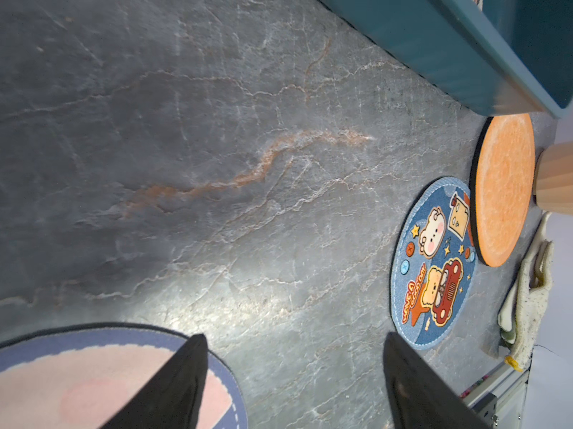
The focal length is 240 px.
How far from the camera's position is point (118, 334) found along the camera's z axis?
0.386 feet

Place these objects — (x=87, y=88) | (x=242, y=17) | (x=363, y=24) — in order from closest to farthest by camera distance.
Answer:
1. (x=87, y=88)
2. (x=242, y=17)
3. (x=363, y=24)

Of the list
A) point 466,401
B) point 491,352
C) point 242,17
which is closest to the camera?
point 242,17

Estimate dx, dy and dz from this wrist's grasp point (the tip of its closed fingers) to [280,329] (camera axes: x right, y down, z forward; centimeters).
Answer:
(-0.5, 2.5, 7.2)

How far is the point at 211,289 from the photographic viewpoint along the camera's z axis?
0.458 feet

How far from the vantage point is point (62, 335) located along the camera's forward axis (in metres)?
0.107

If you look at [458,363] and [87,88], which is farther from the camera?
[458,363]

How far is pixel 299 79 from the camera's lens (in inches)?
5.98

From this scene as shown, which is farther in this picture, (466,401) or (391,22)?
(466,401)

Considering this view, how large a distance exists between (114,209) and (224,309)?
77 mm

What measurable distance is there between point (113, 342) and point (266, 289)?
0.271 feet

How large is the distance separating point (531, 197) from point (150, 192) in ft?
1.862

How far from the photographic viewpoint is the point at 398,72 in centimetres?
19.8

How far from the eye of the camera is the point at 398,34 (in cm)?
15.0

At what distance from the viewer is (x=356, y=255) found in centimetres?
19.9

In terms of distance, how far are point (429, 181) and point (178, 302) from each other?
0.799 feet

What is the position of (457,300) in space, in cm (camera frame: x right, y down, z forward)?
(21.2, 10.0, 29.9)

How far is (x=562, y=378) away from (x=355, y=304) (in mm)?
637

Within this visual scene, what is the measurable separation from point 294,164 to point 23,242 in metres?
0.133

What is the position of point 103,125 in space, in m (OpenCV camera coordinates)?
(-0.080, -0.037, 0.106)

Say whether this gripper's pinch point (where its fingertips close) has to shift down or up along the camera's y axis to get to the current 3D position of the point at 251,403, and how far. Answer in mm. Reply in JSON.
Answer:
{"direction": "down", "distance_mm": 70}

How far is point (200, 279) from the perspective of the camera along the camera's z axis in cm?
13.6

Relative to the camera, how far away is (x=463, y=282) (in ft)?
0.990

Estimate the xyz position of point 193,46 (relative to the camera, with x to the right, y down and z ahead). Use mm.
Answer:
(-46, -79, 120)

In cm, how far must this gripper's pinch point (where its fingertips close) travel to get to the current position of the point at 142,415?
5.1

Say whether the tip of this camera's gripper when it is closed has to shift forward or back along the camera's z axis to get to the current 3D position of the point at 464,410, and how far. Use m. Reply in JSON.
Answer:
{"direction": "back", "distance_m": 0.036}

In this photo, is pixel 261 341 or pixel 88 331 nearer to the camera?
pixel 88 331
